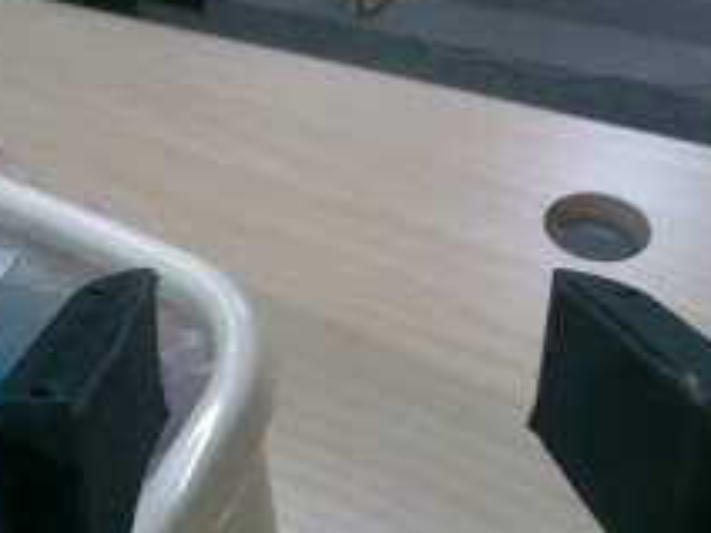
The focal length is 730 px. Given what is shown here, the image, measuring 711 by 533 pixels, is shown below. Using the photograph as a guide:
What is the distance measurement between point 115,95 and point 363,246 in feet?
0.730

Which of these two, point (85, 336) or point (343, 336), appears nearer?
point (85, 336)

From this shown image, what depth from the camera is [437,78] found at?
161.8 cm

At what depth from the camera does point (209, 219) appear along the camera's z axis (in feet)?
1.275

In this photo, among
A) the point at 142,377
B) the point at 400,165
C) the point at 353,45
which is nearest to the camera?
the point at 142,377

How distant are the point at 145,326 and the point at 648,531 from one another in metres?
0.062

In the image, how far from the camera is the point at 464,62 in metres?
1.663

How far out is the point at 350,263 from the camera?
0.362 meters

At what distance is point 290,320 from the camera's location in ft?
1.107

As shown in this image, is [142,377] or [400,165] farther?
[400,165]

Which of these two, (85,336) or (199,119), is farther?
(199,119)

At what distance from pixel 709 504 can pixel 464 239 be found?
0.299 metres

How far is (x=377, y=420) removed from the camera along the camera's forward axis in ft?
0.984

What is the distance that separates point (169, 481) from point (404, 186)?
29.3 centimetres

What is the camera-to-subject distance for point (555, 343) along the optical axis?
0.327 ft

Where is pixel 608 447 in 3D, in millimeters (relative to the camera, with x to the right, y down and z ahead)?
(29, 21, 87)

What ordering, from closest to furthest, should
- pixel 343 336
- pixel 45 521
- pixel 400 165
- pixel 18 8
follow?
pixel 45 521 → pixel 343 336 → pixel 400 165 → pixel 18 8

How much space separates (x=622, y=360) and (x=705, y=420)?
1.4 centimetres

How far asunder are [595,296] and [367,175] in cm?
31.9

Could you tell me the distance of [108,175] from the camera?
0.418 meters

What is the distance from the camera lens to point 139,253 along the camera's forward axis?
15.6cm

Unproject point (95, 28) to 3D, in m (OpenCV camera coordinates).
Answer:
(-0.200, -0.183, 0.543)

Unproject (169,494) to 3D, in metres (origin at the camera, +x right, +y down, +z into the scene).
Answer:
(-0.032, 0.039, 0.123)
